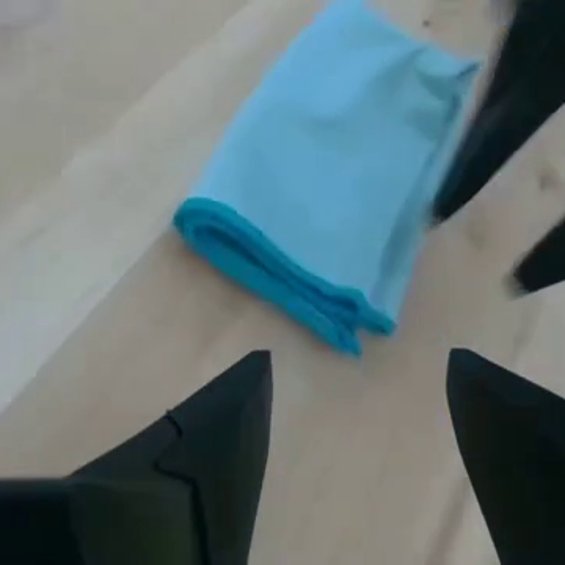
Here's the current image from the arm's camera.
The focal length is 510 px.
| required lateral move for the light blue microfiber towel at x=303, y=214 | Left |
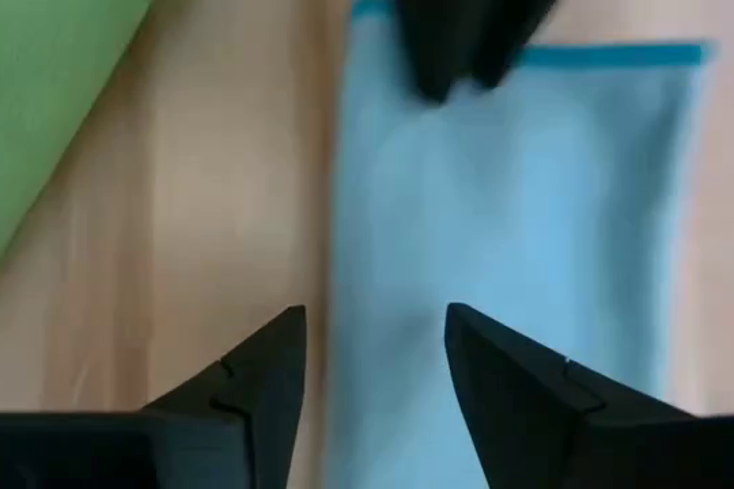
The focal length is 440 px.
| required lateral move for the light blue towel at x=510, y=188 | Right |
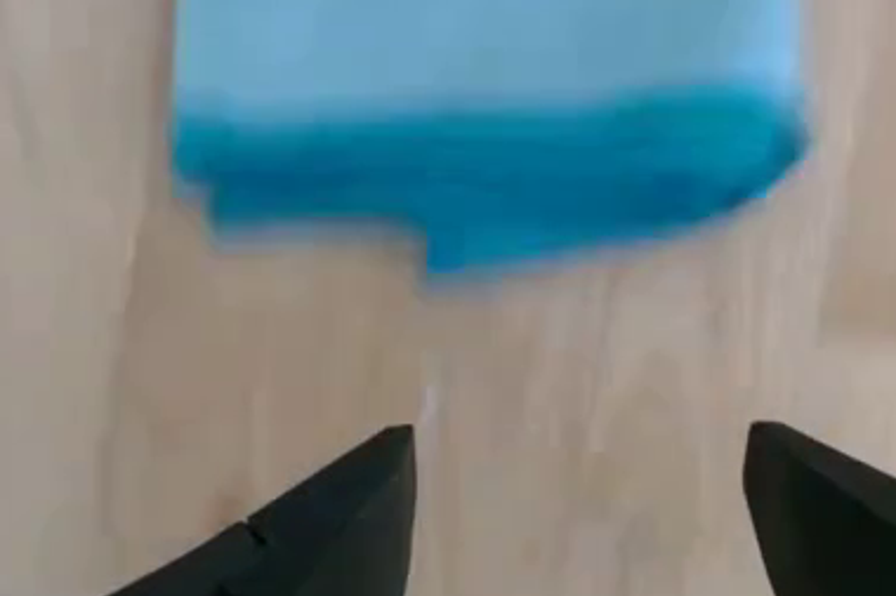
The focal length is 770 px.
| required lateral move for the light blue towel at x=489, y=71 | Left |
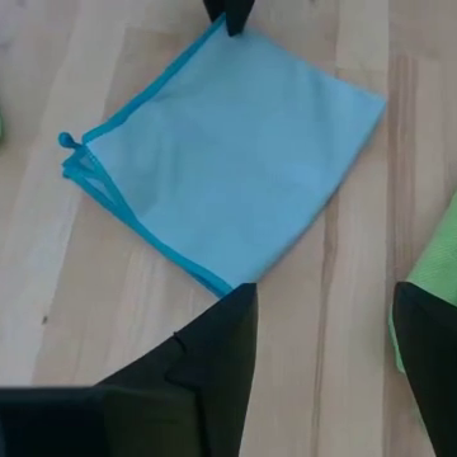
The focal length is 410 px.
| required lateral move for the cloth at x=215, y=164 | Left |
